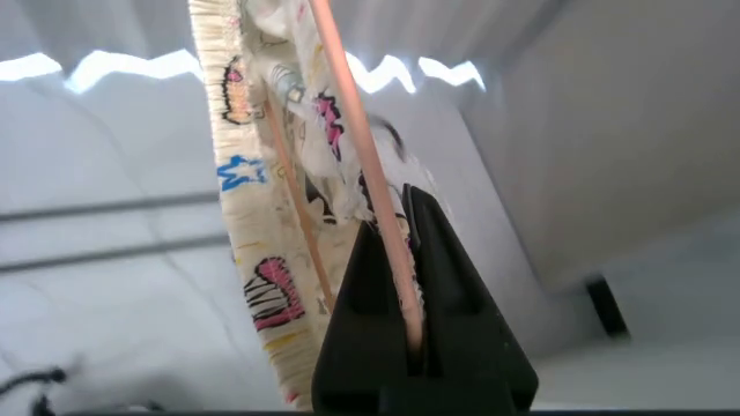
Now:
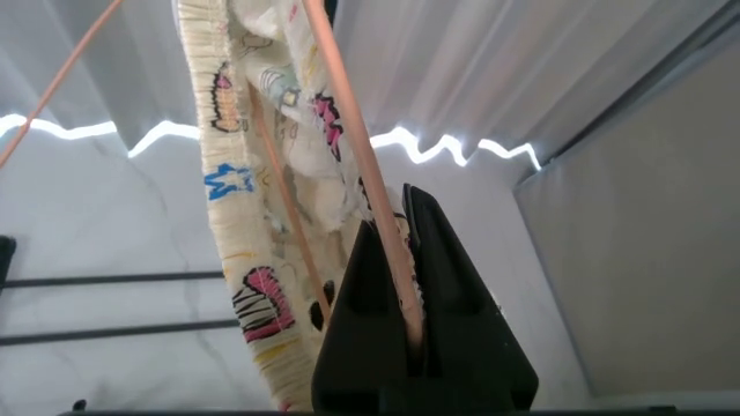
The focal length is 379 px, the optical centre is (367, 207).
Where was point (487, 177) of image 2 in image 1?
[434, 96]
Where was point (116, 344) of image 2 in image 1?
[84, 271]
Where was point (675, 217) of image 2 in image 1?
[597, 105]
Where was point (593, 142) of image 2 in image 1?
[526, 49]
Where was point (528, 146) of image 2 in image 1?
[470, 64]
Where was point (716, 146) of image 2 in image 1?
[626, 32]
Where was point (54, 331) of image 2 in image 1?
[20, 263]
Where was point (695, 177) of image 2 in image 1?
[611, 65]
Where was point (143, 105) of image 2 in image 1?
[77, 39]
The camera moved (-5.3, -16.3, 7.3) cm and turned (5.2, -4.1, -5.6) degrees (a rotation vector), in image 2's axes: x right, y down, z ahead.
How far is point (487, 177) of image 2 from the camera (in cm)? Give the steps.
In image 1: (434, 96)
Lens distortion: small
Corrected for the turn = (434, 96) rotated by (-5.2, 4.1, 5.6) degrees = (469, 139)
Disparity in y = 139 - 177 = -38 px
Pixels from centre = 139 - 207 = -68 px
Depth = (focal length * move down - pixels from centre * move ahead) / disparity = (379 * (-16.3) - (-68) * 7.3) / (-38) = (-6177.7 - (-496.4)) / (-38) = -5681.3 / (-38) = 149.5 cm
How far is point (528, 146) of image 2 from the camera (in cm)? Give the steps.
In image 1: (470, 64)
Lens distortion: small
Corrected for the turn = (470, 64) rotated by (-5.2, 4.1, 5.6) degrees = (508, 111)
Disparity in y = 111 - 146 = -35 px
Pixels from centre = 111 - 207 = -96 px
Depth = (focal length * move down - pixels from centre * move ahead) / disparity = (379 * (-16.3) - (-96) * 7.3) / (-35) = (-6177.7 - (-700.8)) / (-35) = -5476.9 / (-35) = 156.5 cm
